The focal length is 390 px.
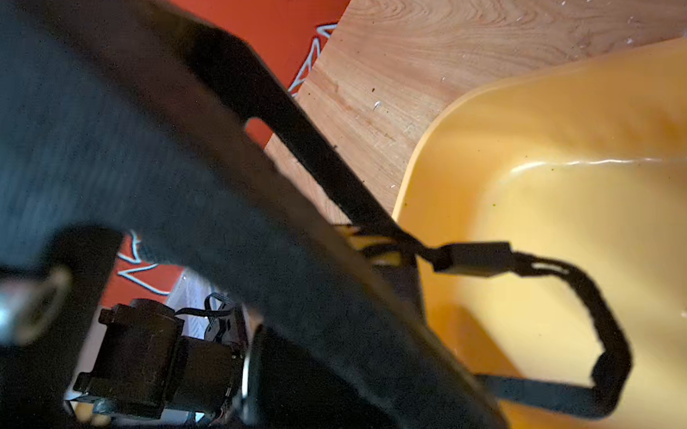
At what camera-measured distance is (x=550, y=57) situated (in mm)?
260

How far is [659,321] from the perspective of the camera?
172 millimetres

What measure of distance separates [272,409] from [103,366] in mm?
339

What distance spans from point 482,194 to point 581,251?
7.0 cm

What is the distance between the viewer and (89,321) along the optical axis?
5.3 cm

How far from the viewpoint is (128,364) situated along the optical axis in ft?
1.14

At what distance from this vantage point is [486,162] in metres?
0.25

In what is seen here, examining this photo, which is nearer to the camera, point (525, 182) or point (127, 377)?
point (525, 182)

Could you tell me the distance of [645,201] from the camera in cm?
18.9

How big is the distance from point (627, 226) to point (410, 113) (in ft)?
0.68

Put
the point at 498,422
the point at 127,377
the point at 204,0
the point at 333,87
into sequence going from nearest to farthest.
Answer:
the point at 498,422
the point at 127,377
the point at 333,87
the point at 204,0

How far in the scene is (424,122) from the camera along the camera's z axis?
1.114 feet

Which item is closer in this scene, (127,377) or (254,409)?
(254,409)

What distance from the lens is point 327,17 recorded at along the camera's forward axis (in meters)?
0.60

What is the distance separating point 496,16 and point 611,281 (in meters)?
0.22

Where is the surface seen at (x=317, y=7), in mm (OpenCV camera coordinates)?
(-40, -304, 591)

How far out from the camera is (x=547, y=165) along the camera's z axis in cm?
23.5

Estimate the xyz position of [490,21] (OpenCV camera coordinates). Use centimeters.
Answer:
(12.4, -15.2, 31.6)

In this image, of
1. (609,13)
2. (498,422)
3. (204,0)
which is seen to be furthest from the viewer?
(204,0)

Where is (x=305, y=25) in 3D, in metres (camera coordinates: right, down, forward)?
(-0.060, -0.279, 0.598)

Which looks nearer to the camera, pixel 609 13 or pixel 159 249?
pixel 159 249

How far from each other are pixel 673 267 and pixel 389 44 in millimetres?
341
